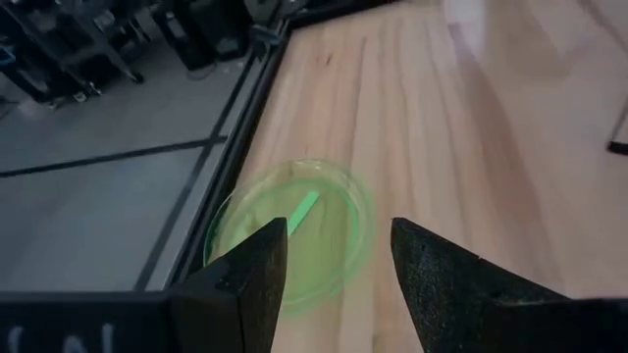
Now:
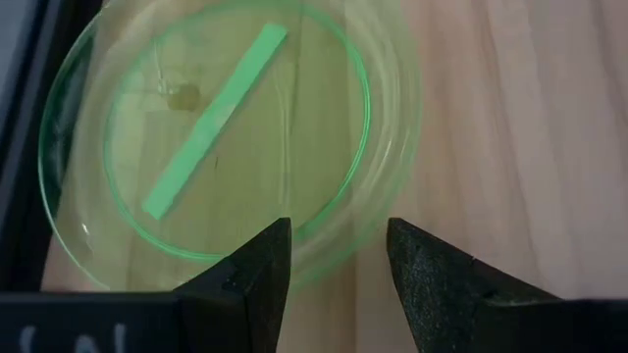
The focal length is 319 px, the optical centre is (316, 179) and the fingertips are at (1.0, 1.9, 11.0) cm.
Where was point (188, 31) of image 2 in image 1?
[275, 195]
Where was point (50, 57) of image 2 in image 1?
[212, 211]
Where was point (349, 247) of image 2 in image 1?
[340, 287]
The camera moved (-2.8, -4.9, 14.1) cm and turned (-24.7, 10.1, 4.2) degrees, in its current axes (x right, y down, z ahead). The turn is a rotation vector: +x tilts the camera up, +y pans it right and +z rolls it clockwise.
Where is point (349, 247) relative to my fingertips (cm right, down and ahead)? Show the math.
Match in image 1: (340, 287)
Lens distortion: small
Without the rotation = (340, 287) rotated by (24.7, -10.1, -4.2) degrees = (286, 145)
Parallax in y = 145 - 247 = -102 px
Pixels from centre = 145 - 179 = -34 px
Depth = (focal length * move down - pixels from centre * move ahead) / parallax = (319 * (-4.9) - (-34) * 14.1) / (-102) = (-1563.1 - (-479.4)) / (-102) = -1083.7 / (-102) = 10.6 cm
Right of the camera = (x - centre x) * depth / focal length = (349 - 316) * 10.6 / 319 = 1.1 cm
Down from the camera = (y - centre y) * depth / focal length = (247 - 179) * 10.6 / 319 = 2.3 cm
Offset = (right, down, depth) - fingertips = (1.1, 2.3, 10.6) - (1.0, 1.9, 11.0) = (0.1, 0.4, -0.4) cm
Would the fingertips close on that exact spot? yes
